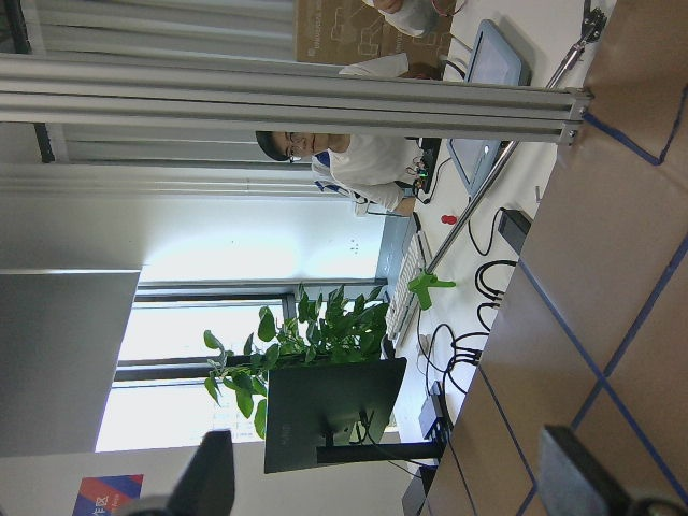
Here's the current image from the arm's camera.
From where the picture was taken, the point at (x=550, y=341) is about seventy centimetres away.
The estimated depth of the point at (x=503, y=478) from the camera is eighty-four centimetres.
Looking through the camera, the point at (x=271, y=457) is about one hundred thirty-one centimetres away.
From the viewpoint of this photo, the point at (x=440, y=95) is fifty-seven centimetres away.
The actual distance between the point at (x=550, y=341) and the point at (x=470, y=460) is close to thirty-eight centimetres.
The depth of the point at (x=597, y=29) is sixty-eight centimetres.
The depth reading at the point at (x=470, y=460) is ninety-seven centimetres.
